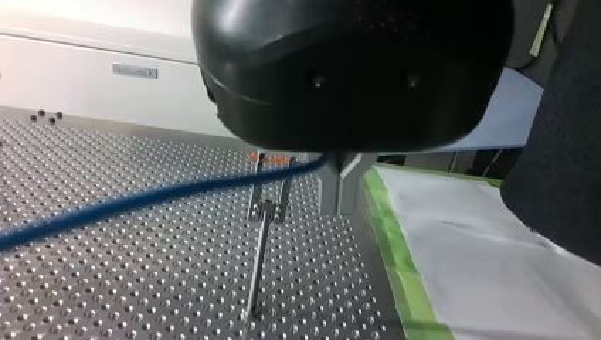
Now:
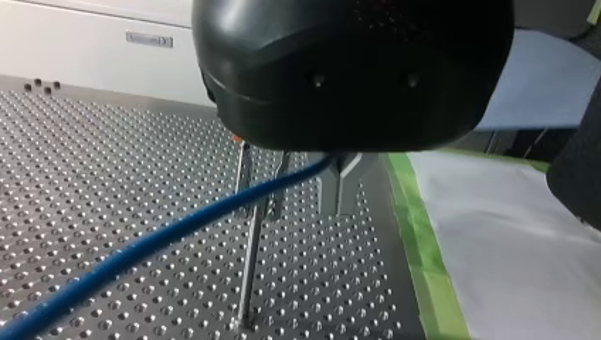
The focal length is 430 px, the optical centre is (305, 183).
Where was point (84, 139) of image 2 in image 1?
[93, 164]
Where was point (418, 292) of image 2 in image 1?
[394, 287]
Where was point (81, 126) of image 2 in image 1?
[88, 153]
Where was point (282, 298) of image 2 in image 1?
[282, 294]
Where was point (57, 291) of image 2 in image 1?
[93, 292]
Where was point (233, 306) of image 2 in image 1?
[241, 301]
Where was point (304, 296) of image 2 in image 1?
[299, 292]
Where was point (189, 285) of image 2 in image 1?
[203, 285]
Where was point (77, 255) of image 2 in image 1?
[104, 263]
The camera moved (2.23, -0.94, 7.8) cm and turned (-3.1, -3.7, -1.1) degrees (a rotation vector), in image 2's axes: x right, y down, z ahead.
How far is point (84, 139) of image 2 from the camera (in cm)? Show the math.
In image 1: (93, 164)
Lens distortion: small
Without the rotation = (93, 164) rotated by (3.1, 3.7, 1.1) degrees = (126, 138)
Shift in x = 126 - 84 = 42 px
Pixels from centre = 126 - 305 = -179 px
Depth = (focal length * move right - pixels from centre * move ahead) / shift = (430 * 2.23 - (-179) * 7.8) / 42 = (958.9 - (-1396.2)) / 42 = 2355.1 / 42 = 56.1 cm
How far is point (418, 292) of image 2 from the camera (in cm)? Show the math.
In image 1: (394, 287)
Lens distortion: small
Without the rotation = (394, 287) rotated by (3.1, 3.7, 1.1) degrees = (420, 266)
Shift in y = 266 - 292 = -26 px
Pixels from centre = 266 - 183 = 83 px
Depth = (focal length * move down - pixels from centre * move ahead) / shift = (430 * (-0.94) - 83 * 7.8) / (-26) = (-404.2 - 647.4) / (-26) = -1051.6 / (-26) = 40.4 cm
